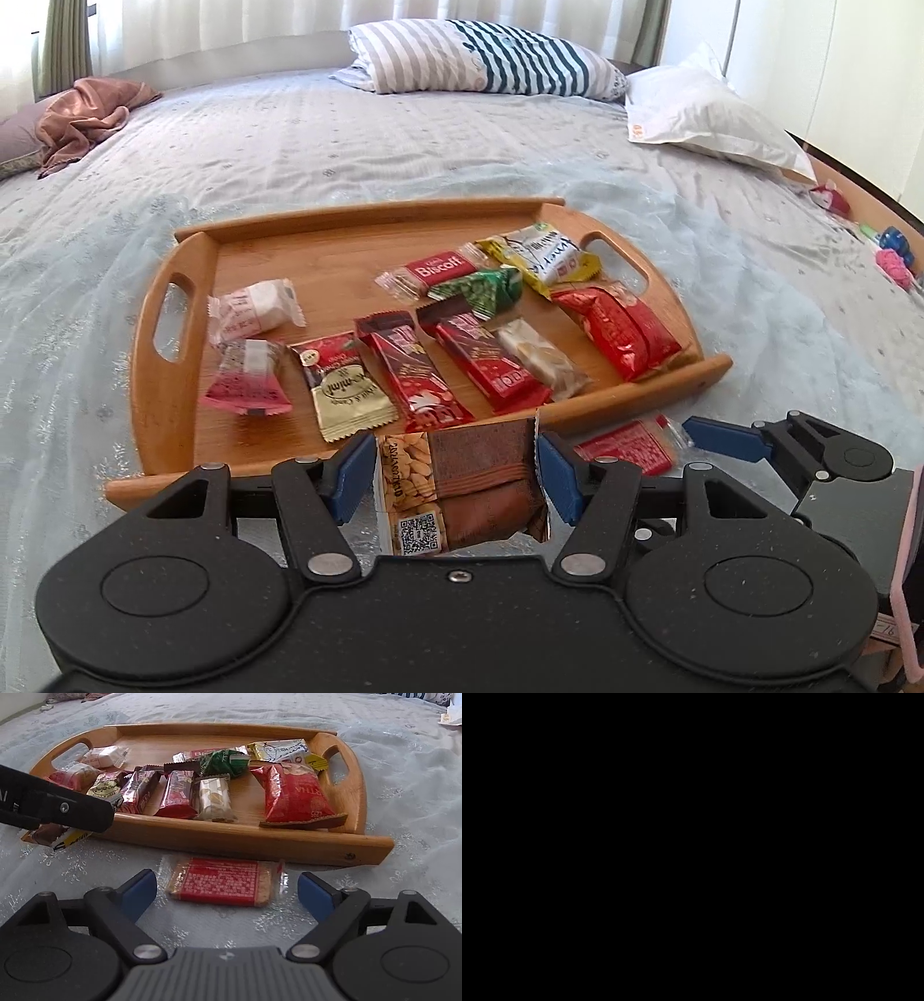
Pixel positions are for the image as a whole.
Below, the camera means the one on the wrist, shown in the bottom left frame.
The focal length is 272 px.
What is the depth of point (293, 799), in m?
0.19
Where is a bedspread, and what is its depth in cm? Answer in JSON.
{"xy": [430, 802], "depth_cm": 22.7}
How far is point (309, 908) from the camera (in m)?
0.12
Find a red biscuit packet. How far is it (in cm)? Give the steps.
Location: (224, 880)
Edge pixels: (170, 879), (274, 885)
Size in the image = √((274 - 170)² + (885 - 879)²) = 104 px
True size ≈ 6.4 cm
Depth = focal length × true size / size in the image = 272 × 6.4 / 104 = 16.7 cm
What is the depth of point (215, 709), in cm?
57.0
